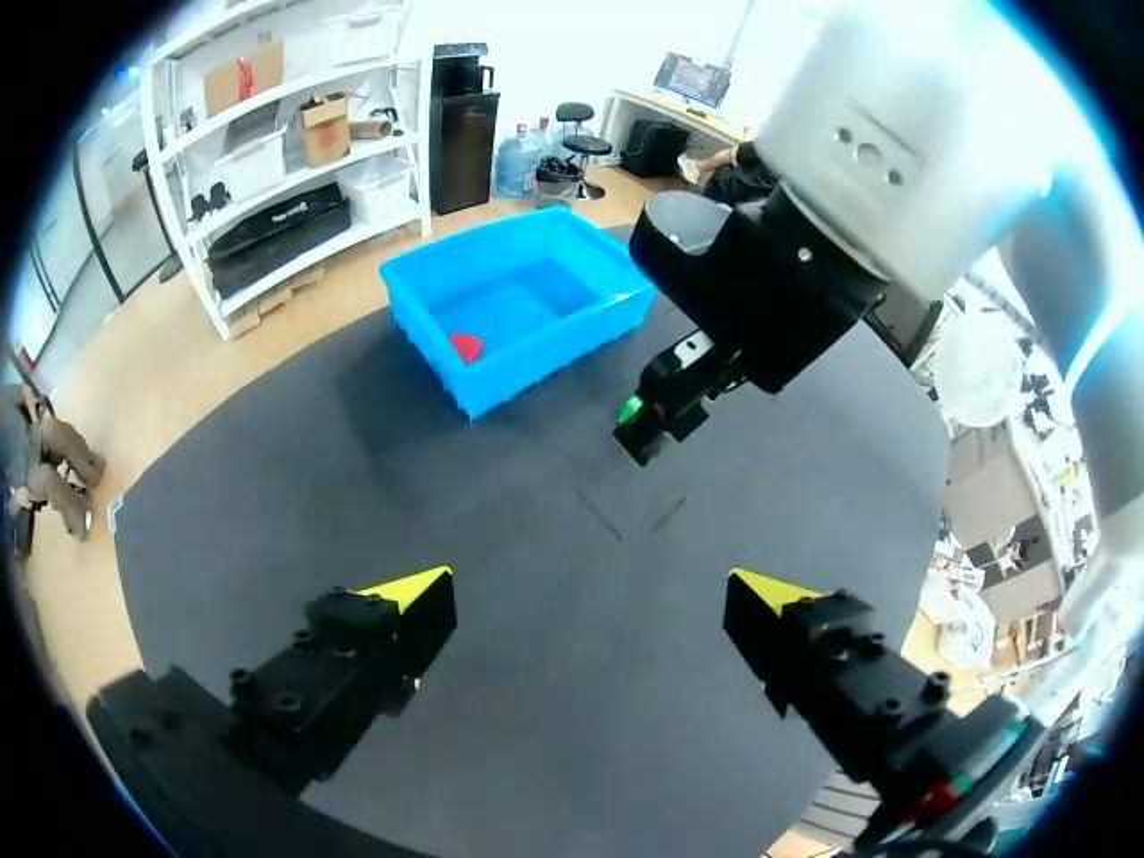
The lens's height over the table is 27 centimeters.
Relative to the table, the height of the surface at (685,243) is 20 centimeters.
